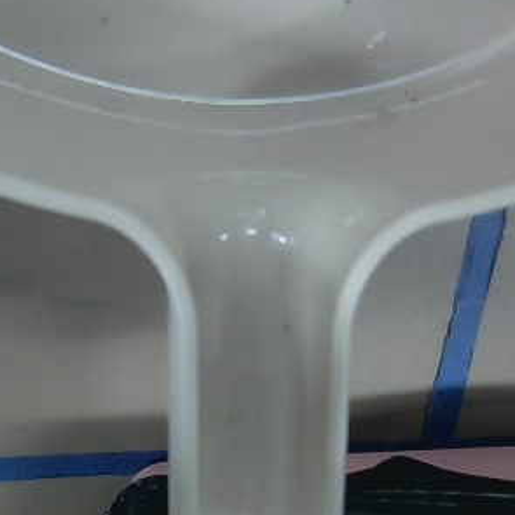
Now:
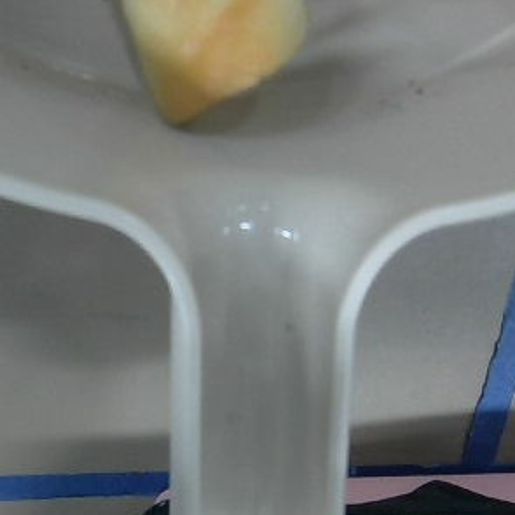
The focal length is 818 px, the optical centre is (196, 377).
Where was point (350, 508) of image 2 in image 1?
hidden
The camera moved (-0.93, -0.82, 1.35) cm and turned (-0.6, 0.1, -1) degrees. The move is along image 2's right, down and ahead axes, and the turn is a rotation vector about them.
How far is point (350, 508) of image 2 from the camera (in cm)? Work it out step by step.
Same point in image 1: hidden, so can't triangulate
Estimated depth ≈ 23.9 cm
